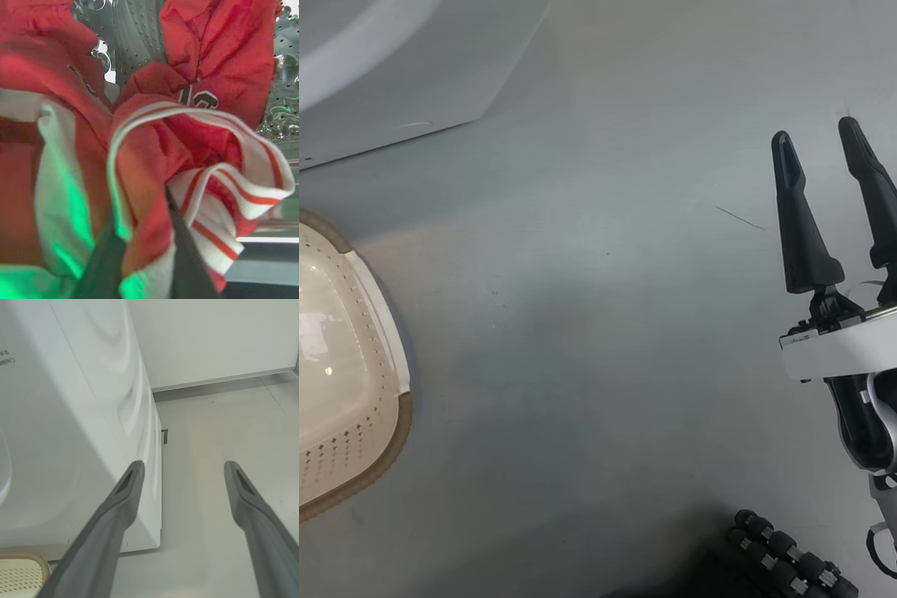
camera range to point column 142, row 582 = 402 mm
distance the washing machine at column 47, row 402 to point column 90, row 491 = 134 mm
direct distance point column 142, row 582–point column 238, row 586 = 191 mm
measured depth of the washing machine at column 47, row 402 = 198 mm
